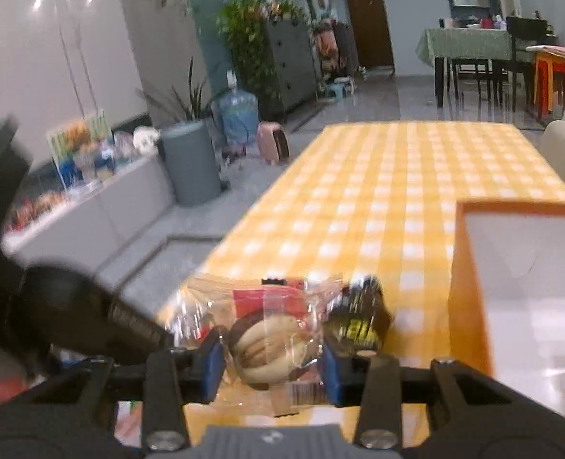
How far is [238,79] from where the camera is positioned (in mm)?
2848

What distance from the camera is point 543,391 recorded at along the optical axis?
20.3 centimetres

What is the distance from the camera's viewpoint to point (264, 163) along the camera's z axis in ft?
7.078

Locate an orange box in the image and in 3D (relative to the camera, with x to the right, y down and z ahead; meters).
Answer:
(467, 292), at (0.127, 0.042, 0.223)

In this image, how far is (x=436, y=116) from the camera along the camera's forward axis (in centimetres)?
265.5

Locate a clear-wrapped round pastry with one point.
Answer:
(269, 343)

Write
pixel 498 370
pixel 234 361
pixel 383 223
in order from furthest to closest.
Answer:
pixel 383 223
pixel 498 370
pixel 234 361

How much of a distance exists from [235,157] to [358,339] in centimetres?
221.1

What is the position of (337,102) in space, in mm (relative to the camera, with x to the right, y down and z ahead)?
(586, -1337, 3643)

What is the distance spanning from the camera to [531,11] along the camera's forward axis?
2554 mm

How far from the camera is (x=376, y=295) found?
28.2 centimetres

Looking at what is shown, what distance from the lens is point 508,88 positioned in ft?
9.734

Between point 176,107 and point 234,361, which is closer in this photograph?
point 234,361

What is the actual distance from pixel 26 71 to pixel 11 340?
5.560 feet

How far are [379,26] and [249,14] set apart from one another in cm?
280.2

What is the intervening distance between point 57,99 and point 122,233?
2.409 ft

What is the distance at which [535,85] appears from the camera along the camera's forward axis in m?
2.160

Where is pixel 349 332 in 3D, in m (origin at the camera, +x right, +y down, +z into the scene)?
(0.048, 0.073, 0.249)

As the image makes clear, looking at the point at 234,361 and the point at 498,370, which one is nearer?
the point at 234,361
